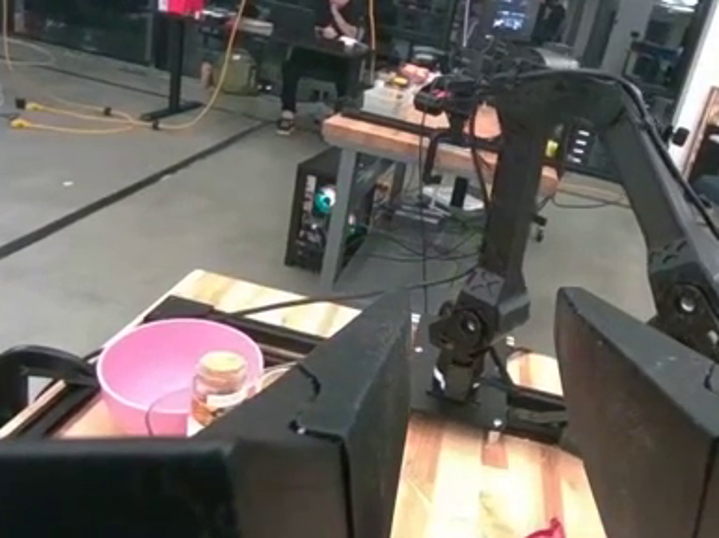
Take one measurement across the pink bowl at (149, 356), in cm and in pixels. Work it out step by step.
True span ≈ 13.9 cm
Edge pixels: (110, 412), (234, 330)
Span in pixels = √((234 - 110)² + (412 - 330)²) = 149 px
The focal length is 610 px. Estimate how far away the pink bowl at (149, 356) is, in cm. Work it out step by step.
Depth = focal length · true span / span in pixels = 610 · 13.9 / 149 = 56.9 cm
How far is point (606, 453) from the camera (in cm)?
8.4
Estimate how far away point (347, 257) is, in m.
2.573
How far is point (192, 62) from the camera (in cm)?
484.7
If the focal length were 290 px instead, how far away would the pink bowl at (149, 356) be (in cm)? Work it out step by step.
Depth = focal length · true span / span in pixels = 290 · 13.9 / 149 = 27.1 cm
